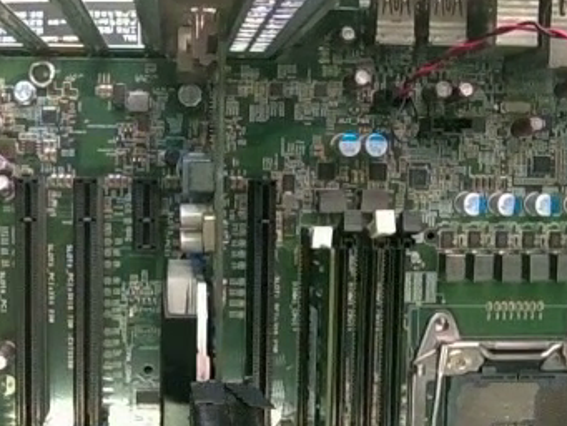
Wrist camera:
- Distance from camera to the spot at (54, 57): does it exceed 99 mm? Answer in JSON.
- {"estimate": true}
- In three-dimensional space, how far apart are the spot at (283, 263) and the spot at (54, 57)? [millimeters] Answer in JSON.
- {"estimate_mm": 110}
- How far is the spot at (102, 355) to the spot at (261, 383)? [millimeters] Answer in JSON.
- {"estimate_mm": 59}
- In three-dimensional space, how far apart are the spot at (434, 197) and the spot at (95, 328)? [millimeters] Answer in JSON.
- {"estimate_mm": 131}
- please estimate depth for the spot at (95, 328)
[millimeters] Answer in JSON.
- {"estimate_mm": 228}
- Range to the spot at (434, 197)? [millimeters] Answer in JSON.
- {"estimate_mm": 247}
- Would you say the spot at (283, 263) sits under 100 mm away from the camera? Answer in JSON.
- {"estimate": false}
